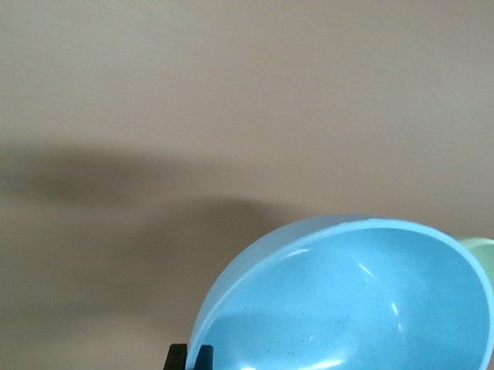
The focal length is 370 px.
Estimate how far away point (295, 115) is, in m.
0.24
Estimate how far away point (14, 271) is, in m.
0.23
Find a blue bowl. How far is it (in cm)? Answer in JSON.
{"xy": [359, 318], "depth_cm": 18.8}
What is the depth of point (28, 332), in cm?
24.3
